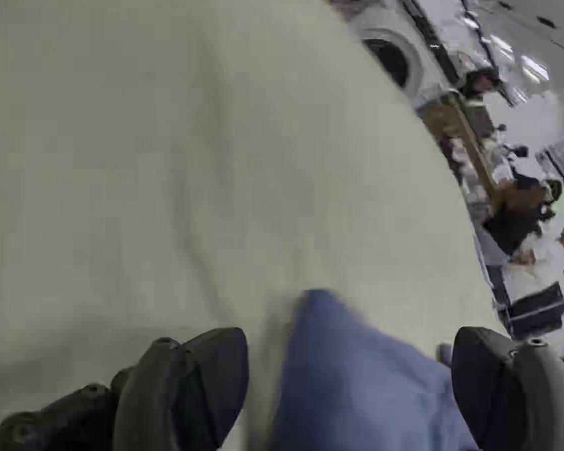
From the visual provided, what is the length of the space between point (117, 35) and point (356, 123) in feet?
1.07

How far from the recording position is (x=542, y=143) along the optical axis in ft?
14.72

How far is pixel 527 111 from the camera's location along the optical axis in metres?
4.45

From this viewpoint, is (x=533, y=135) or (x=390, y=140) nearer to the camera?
(x=390, y=140)

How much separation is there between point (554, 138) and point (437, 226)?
7.24 m

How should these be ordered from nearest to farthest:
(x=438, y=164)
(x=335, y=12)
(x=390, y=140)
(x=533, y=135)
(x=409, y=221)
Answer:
1. (x=409, y=221)
2. (x=390, y=140)
3. (x=335, y=12)
4. (x=438, y=164)
5. (x=533, y=135)

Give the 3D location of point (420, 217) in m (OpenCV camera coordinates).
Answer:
(0.230, -0.010, 0.438)

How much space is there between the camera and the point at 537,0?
371.2 centimetres

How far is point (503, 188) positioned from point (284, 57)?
1.85 m

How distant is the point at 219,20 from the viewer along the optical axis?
0.710 feet

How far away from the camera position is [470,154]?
4.551 ft

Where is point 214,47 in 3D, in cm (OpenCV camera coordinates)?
(-6.1, -14.0, 20.1)

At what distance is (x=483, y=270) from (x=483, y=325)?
0.39 m

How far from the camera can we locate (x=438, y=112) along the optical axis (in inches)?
51.25

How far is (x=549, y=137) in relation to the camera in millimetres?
4303

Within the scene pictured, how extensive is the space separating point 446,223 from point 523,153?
171.38 inches

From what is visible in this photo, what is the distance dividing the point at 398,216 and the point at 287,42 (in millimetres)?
271

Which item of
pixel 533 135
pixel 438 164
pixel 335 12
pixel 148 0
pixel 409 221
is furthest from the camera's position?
pixel 533 135

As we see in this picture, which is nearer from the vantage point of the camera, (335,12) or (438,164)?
(335,12)

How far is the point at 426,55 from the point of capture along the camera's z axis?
105.4 cm

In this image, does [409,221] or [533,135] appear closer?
[409,221]

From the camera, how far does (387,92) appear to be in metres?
0.68

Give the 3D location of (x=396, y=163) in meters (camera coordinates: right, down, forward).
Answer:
(0.195, -0.107, 0.455)
